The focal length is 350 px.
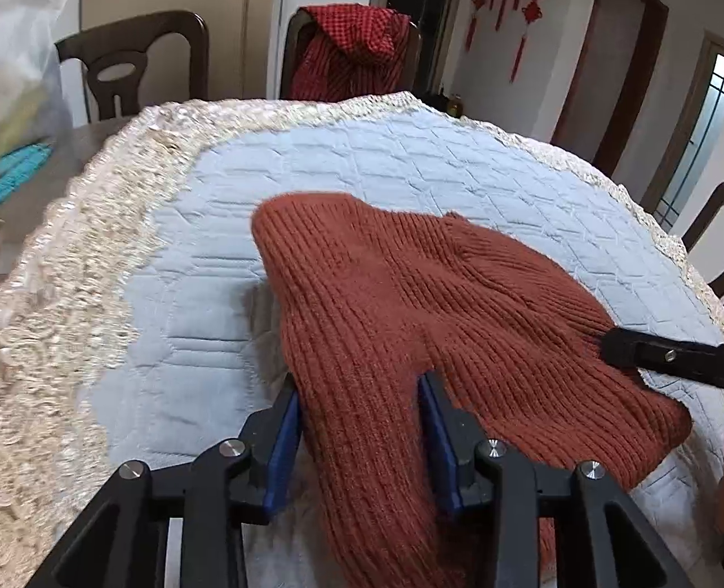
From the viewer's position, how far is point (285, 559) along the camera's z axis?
98 millimetres

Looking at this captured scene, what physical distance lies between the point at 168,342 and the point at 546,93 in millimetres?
2485

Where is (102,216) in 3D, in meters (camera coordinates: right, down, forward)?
(-0.211, -0.063, 0.220)

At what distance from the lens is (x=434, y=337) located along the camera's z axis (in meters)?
0.13

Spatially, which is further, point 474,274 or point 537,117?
point 537,117

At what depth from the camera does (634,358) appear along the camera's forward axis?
5.26 inches

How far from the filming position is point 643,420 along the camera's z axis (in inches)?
4.62

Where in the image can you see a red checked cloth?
(357,50)

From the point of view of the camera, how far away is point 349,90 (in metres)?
0.86

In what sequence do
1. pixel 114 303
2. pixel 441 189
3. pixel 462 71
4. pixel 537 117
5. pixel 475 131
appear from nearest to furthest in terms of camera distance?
pixel 114 303, pixel 441 189, pixel 475 131, pixel 537 117, pixel 462 71

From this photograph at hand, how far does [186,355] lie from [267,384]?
4.3 centimetres

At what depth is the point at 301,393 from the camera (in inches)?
4.09

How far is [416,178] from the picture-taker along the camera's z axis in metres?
0.31

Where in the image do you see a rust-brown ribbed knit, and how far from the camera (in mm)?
[389, 298], 141 mm

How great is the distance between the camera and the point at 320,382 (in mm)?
103

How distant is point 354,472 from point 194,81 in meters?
0.71

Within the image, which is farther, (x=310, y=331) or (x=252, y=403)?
(x=252, y=403)

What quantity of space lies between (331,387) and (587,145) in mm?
3285

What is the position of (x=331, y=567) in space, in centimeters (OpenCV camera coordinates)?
(-1.1, 10.1, 9.9)
